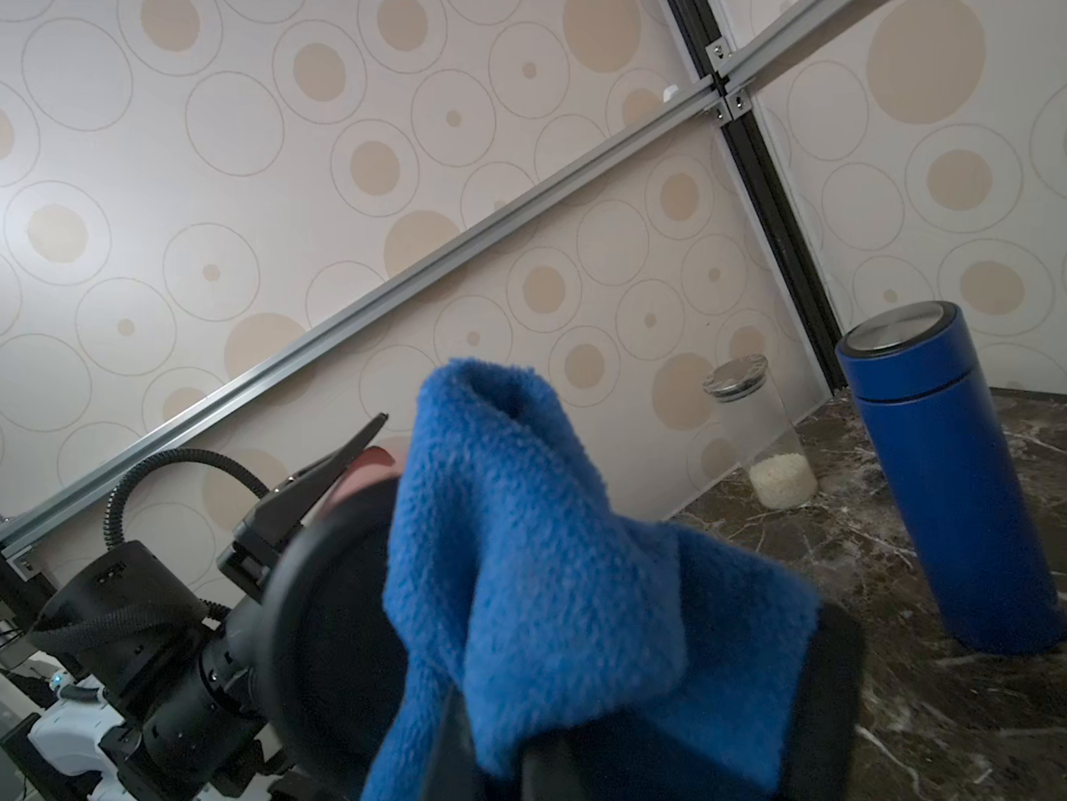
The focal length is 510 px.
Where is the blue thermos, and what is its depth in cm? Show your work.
Position in the image: (948, 482)
Edges: (890, 310), (1017, 654)
Span in the image = sqrt((1017 - 890)^2 + (654 - 310)^2) = 367 px
Physical span ≈ 22.9 cm
Distance = focal length * physical span / span in the image = 510 * 22.9 / 367 = 31.8 cm
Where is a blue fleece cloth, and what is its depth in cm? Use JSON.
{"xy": [528, 552], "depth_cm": 7.6}
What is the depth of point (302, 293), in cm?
62.1
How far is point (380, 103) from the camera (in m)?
0.61
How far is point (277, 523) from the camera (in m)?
0.26
